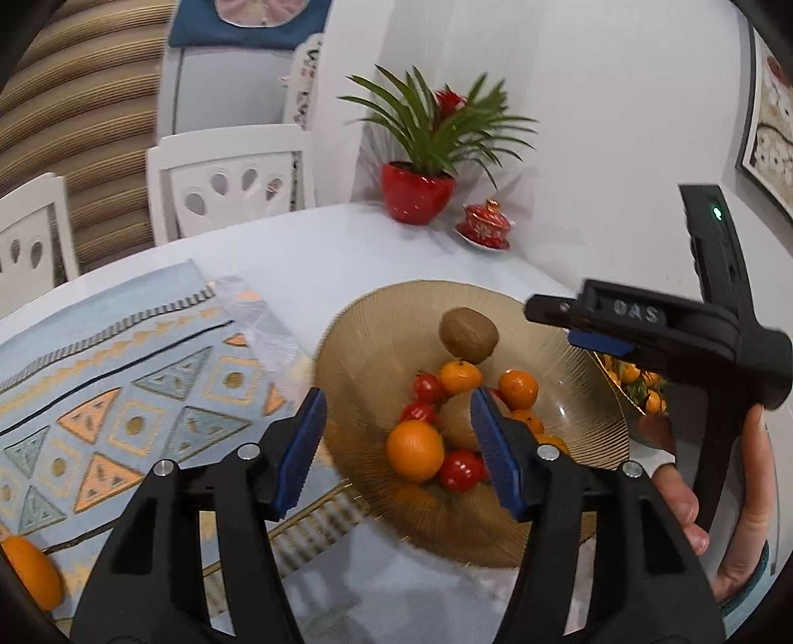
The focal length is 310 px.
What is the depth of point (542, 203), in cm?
55.4
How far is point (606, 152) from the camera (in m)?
0.417
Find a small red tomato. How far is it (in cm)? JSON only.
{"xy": [461, 470], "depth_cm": 20.0}
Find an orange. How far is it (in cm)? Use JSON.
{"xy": [414, 446], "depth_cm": 19.9}
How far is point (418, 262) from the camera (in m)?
0.499
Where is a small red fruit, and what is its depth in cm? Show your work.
Location: (427, 388)
Edge pixels: (413, 383), (444, 394)
Size in pixels = sqrt((444 - 413)^2 + (394 - 383)^2) = 33 px
Physical size ≈ 3.0 cm
Depth = focal length * physical size / size in pixels = 310 * 3.0 / 33 = 28.2 cm
